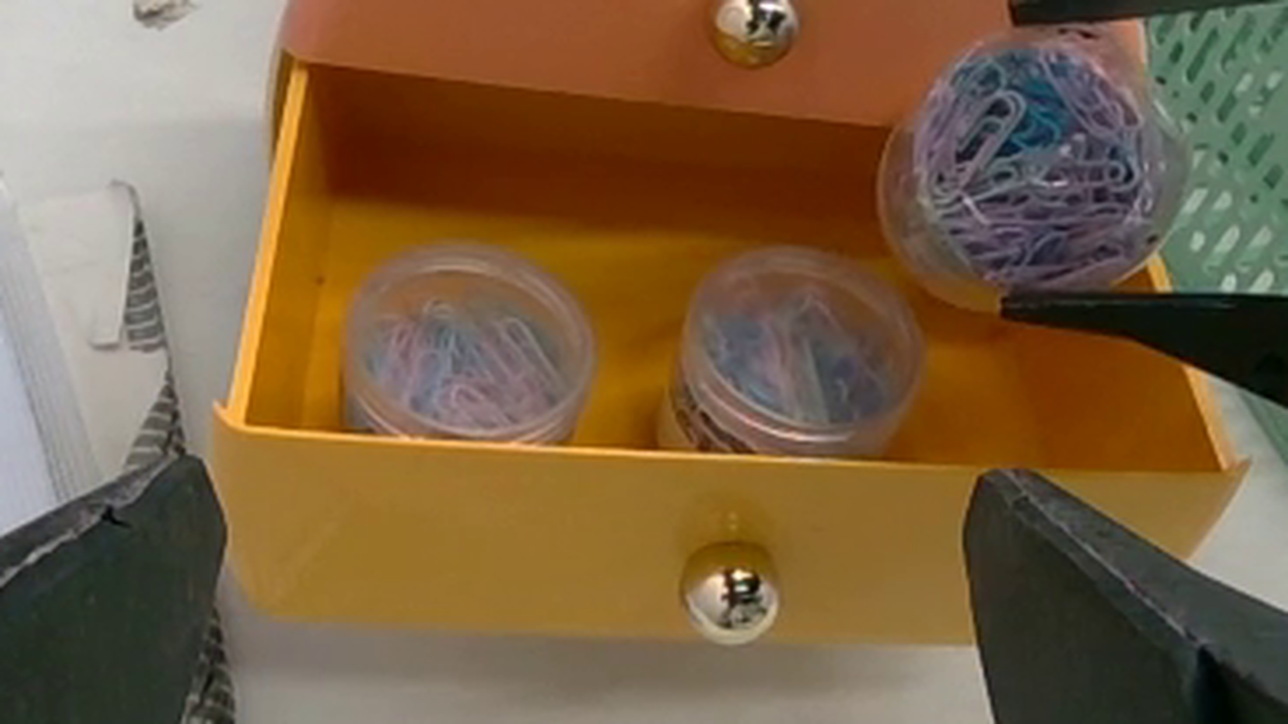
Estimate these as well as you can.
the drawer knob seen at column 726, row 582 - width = 2.0 cm
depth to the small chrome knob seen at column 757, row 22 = 30.7 cm
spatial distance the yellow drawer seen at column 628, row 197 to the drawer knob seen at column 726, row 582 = 15.7 cm
